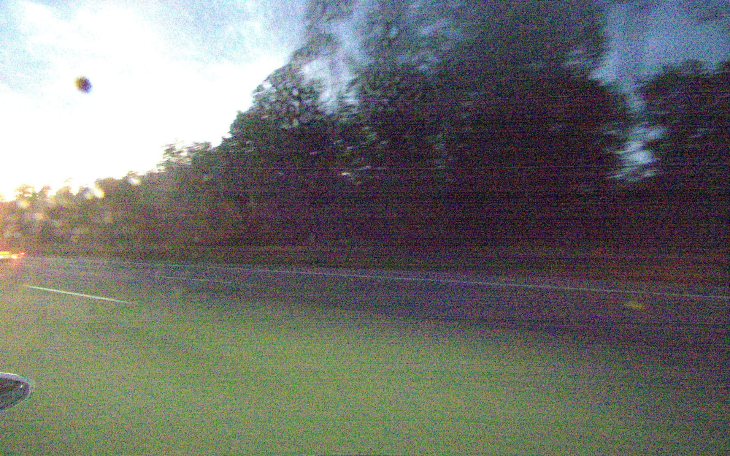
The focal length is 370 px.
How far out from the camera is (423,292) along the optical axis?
1021 centimetres

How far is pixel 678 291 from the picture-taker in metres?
10.3

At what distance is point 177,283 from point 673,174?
232ft

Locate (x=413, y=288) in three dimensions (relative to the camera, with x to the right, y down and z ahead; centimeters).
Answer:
(138, 151, 1086)

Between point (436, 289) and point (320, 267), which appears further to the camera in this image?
point (320, 267)

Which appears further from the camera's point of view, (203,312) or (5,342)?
(203,312)

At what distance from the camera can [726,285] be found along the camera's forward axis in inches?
453

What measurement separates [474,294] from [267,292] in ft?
18.3

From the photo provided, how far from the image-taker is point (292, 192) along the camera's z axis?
4767cm

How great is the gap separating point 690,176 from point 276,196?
57.2 metres

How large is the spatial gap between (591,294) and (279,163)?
50.2 m

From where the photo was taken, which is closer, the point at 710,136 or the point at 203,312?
the point at 203,312

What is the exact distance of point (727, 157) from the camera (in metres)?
51.5

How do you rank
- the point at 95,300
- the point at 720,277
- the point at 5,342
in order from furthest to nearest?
1. the point at 720,277
2. the point at 95,300
3. the point at 5,342

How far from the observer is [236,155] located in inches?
2418

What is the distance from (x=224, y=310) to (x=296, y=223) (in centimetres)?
4275

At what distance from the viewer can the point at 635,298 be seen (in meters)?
9.08

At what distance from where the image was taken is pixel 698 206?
49691 millimetres

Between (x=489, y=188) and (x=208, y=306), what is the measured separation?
28405mm

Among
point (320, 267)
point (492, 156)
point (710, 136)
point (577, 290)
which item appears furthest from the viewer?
point (710, 136)

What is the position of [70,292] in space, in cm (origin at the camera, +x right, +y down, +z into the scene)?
(-829, 156, 1051)

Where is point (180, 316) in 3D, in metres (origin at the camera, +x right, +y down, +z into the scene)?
(-3.59, 1.52, 7.24)

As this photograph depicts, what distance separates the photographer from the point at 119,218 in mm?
65165
